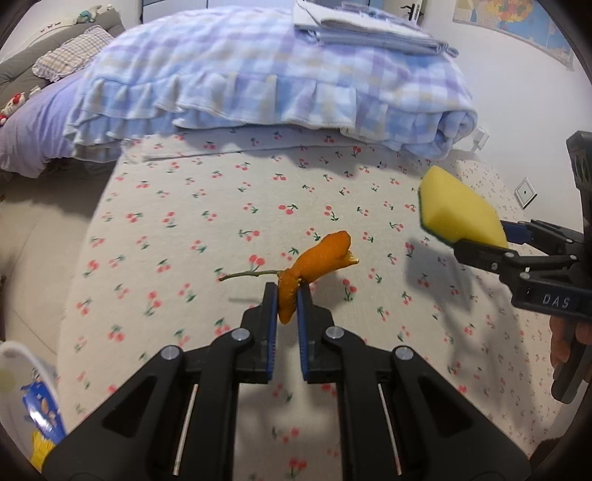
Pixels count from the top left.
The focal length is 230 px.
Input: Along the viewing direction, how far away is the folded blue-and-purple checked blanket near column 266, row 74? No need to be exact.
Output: I'd estimate 21 cm.
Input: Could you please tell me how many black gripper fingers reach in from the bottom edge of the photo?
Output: Two black gripper fingers reach in from the bottom edge.
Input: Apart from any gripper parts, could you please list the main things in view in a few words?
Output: Curved orange object with a stem, yellow sponge, patterned sheet, ruffled quilt, folded cloth, pillow, white bin
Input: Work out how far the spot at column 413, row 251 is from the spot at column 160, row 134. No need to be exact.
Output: It comes to 33 cm.
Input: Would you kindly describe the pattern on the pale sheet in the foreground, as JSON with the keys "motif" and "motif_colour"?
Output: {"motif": "small cherries", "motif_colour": "red"}
